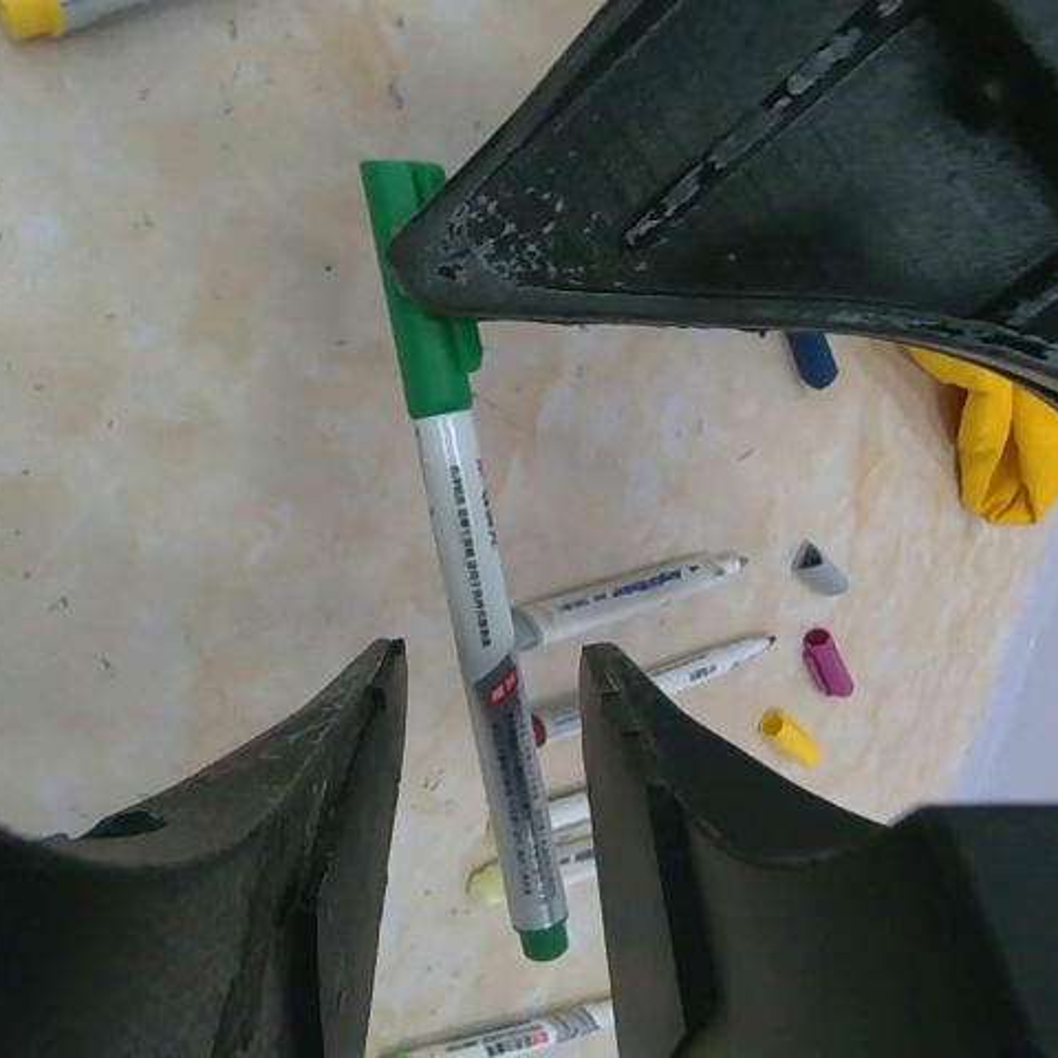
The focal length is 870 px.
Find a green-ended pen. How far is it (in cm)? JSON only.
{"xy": [439, 351], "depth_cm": 13.7}
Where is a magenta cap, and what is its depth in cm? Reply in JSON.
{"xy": [827, 666], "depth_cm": 37.3}
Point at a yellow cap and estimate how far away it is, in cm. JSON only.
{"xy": [783, 728], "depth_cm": 35.8}
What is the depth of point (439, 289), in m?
0.130
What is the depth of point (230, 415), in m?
0.185
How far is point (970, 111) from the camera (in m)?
0.103
